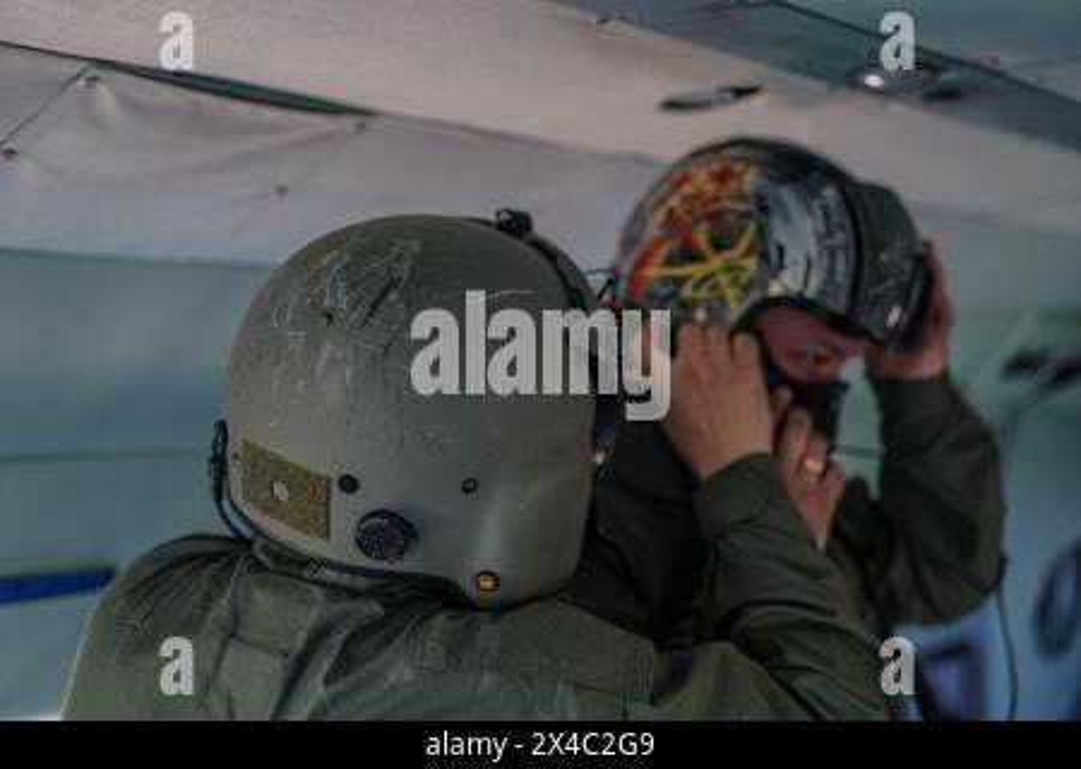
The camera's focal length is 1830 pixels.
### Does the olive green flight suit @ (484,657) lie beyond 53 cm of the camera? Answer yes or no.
Yes

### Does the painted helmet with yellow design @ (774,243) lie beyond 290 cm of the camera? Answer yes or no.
No

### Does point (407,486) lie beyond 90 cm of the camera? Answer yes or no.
Yes

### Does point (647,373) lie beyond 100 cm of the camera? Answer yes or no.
Yes

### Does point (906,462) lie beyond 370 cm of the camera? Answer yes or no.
No

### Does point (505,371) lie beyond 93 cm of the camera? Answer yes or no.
Yes

